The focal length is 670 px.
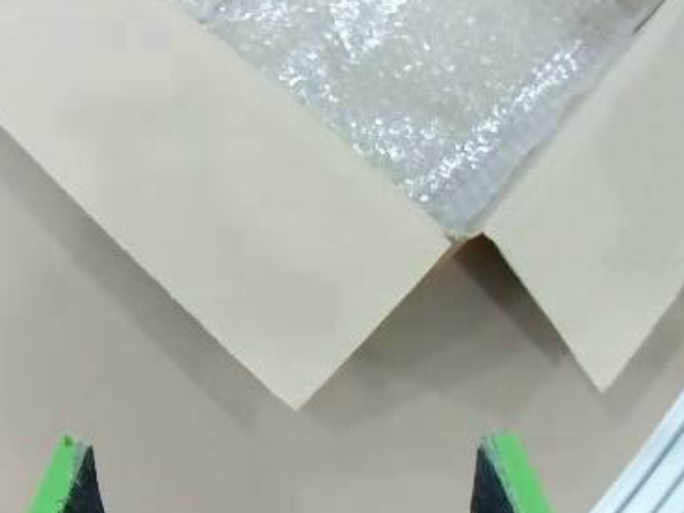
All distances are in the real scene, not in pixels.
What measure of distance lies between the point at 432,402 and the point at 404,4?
0.849ft

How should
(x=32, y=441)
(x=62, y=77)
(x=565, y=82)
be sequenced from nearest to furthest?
(x=62, y=77) < (x=32, y=441) < (x=565, y=82)

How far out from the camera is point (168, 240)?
0.349 m

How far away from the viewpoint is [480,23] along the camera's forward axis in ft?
1.422

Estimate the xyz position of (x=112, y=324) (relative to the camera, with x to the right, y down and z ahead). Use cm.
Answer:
(-14.0, 4.2, 39.6)

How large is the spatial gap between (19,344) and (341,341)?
212mm

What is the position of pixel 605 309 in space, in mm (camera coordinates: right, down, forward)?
(139, 27, 338)

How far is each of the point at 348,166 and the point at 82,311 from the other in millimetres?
198

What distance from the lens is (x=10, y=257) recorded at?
40.0 cm

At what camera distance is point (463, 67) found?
1.399 feet

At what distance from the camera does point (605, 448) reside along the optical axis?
0.396 m

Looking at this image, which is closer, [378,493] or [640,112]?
[640,112]

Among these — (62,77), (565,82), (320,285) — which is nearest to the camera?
(320,285)

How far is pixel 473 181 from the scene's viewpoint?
0.401 metres

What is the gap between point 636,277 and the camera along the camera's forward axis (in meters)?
0.344

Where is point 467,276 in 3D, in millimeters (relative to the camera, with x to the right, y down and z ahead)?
(78, 12, 411)

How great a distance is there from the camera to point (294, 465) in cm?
38.7

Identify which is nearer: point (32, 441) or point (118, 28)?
point (118, 28)

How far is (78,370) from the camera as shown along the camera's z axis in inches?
15.37

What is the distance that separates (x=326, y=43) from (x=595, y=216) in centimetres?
20.6

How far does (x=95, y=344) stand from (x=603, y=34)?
0.394 m

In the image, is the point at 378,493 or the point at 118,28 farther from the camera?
the point at 378,493

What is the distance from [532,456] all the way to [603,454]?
0.163 ft
